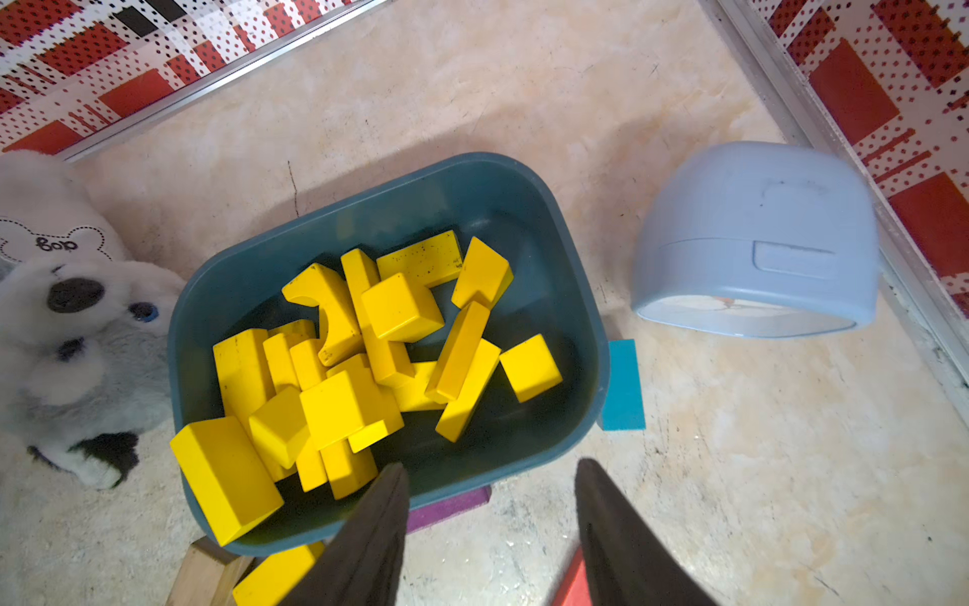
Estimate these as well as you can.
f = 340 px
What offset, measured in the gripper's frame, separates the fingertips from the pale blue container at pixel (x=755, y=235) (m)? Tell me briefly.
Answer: Travel 0.112 m right, 0.046 m up and 0.078 m forward.
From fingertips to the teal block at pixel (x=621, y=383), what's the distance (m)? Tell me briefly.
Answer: Roughly 0.139 m.
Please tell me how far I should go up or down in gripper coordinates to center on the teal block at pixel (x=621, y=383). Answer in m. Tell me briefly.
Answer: The gripper should go 0.048 m down.
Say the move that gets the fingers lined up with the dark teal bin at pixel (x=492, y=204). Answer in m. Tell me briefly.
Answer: That's 0.001 m right and 0.038 m up.
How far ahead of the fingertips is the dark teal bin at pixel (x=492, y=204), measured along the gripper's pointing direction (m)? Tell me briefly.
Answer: About 0.173 m, forward only.
